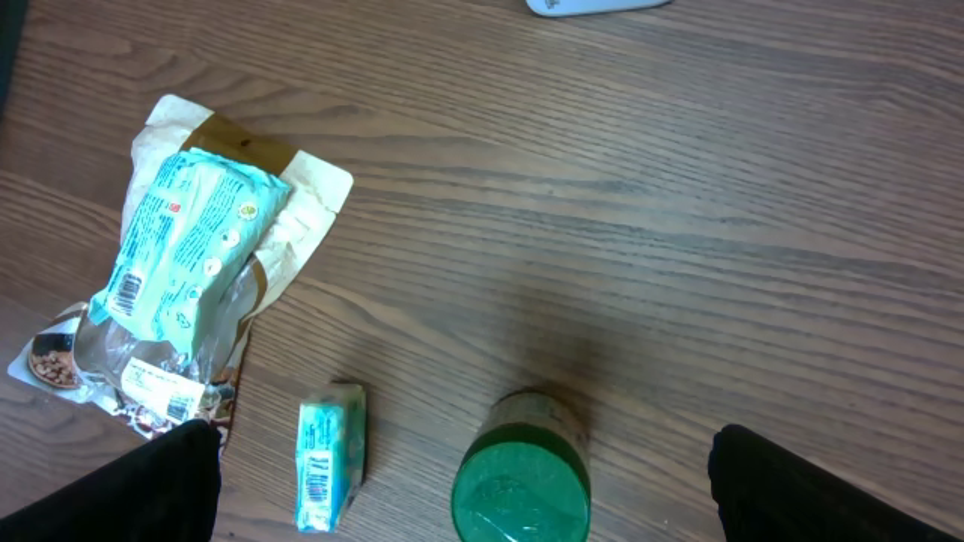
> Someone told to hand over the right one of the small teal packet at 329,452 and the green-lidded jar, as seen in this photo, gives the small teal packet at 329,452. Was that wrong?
yes
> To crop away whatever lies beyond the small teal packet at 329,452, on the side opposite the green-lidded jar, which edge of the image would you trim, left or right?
left
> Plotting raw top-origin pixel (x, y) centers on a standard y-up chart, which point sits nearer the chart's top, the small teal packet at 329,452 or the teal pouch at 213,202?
the small teal packet
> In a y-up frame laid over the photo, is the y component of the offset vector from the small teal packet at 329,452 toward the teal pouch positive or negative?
positive
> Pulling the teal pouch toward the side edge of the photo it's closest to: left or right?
left
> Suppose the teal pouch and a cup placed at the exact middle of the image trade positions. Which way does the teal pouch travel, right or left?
right
